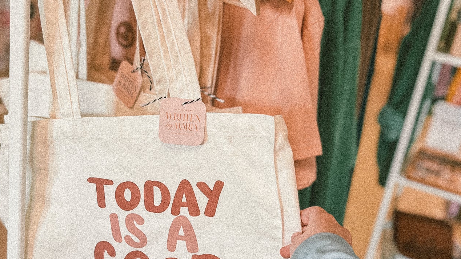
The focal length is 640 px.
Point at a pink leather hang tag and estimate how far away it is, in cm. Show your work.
Position in the image: (181, 121)
Edge pixels: (161, 101), (203, 141)
Span in pixels = sqrt((203 - 161)**2 + (141 - 101)**2) = 58 px
Physical span ~ 6.9 cm
Distance from the camera = focal length * physical span / span in pixels = 640 * 6.9 / 58 = 76.1 cm
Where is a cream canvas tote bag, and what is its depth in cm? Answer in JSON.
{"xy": [156, 206], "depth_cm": 80.0}
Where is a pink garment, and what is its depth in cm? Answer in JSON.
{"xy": [276, 61], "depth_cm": 94.2}
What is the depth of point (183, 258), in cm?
81.5
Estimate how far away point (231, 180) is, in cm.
79.1
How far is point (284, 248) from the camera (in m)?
0.801
